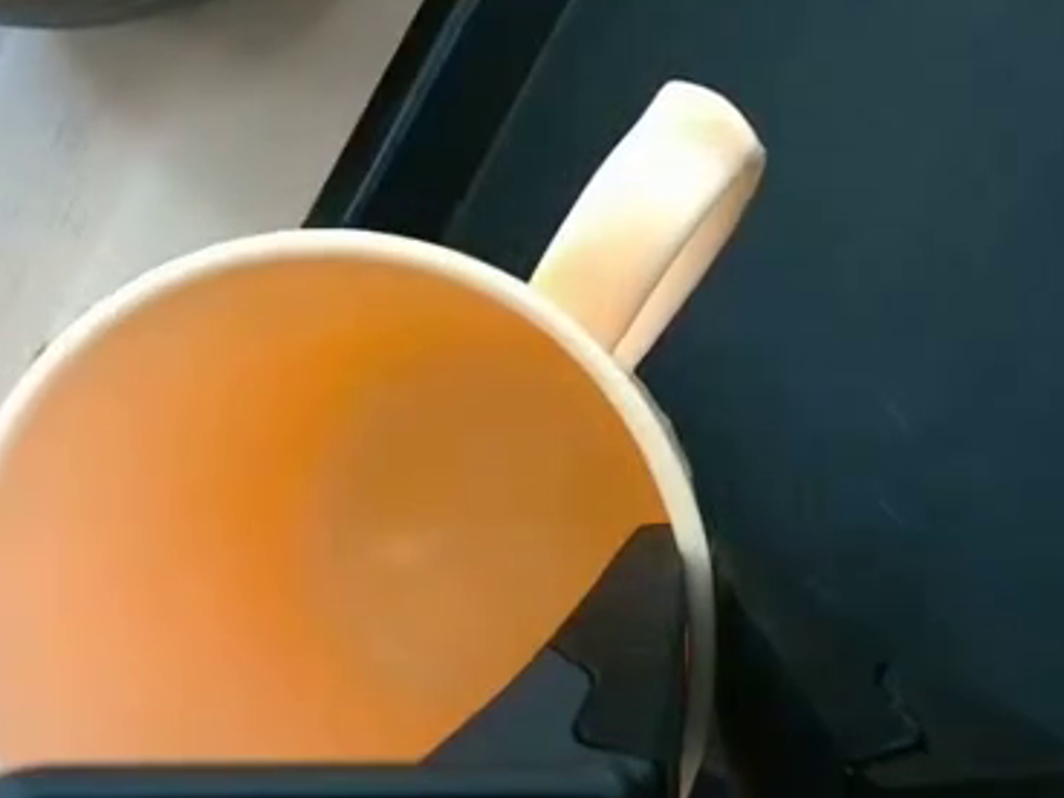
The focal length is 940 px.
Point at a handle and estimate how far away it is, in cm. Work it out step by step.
Location: (654, 212)
Edge pixels: (597, 175), (711, 260)
Size in the image = √((711 - 597)² + (260 - 175)²) = 142 px
True size ≈ 1.9 cm
Depth = focal length × true size / size in the image = 940 × 1.9 / 142 = 12.6 cm
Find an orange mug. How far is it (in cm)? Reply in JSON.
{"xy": [328, 458], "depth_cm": 14.5}
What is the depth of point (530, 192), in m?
0.22
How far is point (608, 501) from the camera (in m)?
0.14
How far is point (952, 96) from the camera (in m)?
0.22
